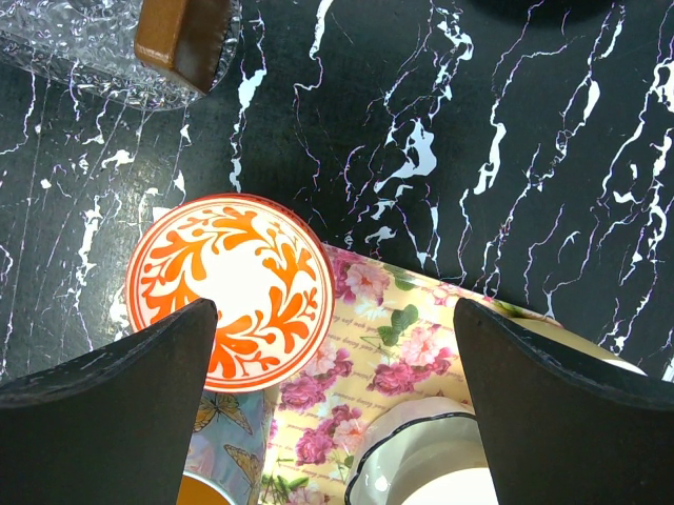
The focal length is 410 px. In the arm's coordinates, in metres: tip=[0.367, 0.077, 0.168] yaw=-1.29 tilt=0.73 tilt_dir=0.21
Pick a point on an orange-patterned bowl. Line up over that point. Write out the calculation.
Orange-patterned bowl: at (239, 251)
Going straight down, the gripper lands at: (329, 270)
Error right in the picture ≈ -0.058 m
Error up in the picture ≈ 0.006 m
Picture right, in the arm's axes = (cos(yaw), sin(yaw)) = (cos(-1.29), sin(-1.29)) = (0.277, -0.961)
Picture up, in the arm's axes = (-sin(yaw), cos(yaw)) = (0.961, 0.277)
Move = error right · picture right + error up · picture up = -0.058 · (0.277, -0.961) + 0.006 · (0.961, 0.277) = (-0.010, 0.057) m
New position = tip + move = (0.367, 0.077) + (-0.010, 0.057) = (0.357, 0.134) m
Length of the move = √((-0.010)² + 0.057²) = 0.058 m
Lined up already (within 0.02 m)? 0.058 ≥ 0.02, so no
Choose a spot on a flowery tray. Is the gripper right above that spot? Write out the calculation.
Flowery tray: at (390, 352)
Going straight down, the gripper lands at: (329, 270)
Error right in the picture ≈ 0.048 m
Error up in the picture ≈ -0.078 m
Picture right, in the arm's axes = (cos(yaw), sin(yaw)) = (cos(-1.29), sin(-1.29)) = (0.277, -0.961)
Picture up, in the arm's axes = (-sin(yaw), cos(yaw)) = (0.961, 0.277)
Move = error right · picture right + error up · picture up = 0.048 · (0.277, -0.961) + (-0.078) · (0.961, 0.277) = (-0.062, -0.068) m
New position = tip + move = (0.367, 0.077) + (-0.062, -0.068) = (0.305, 0.009) m
Length of the move = √((-0.062)² + (-0.068)²) = 0.092 m
Lined up (within 0.02 m)? 0.092 ≥ 0.02, so no
